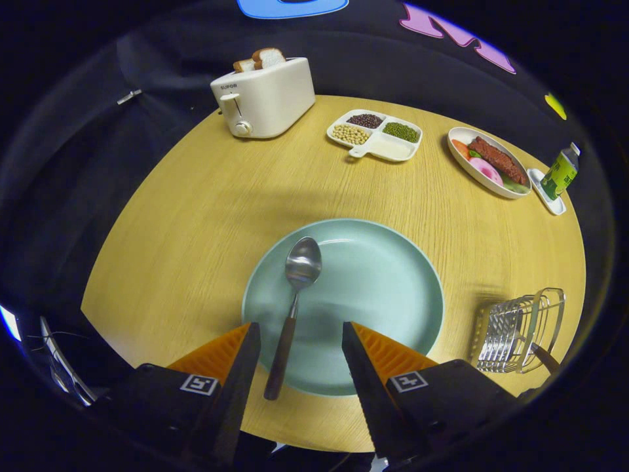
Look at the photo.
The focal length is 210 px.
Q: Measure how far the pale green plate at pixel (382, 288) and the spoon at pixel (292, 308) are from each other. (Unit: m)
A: Approximately 0.096 m
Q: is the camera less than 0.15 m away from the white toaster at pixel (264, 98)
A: Nope
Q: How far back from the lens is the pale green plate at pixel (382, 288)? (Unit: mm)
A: Approximately 212 mm
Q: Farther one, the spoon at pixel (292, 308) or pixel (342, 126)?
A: Pixel (342, 126)
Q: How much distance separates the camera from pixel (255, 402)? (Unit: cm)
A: Approximately 15.4 cm
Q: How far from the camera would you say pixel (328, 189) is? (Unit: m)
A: Approximately 0.292 m
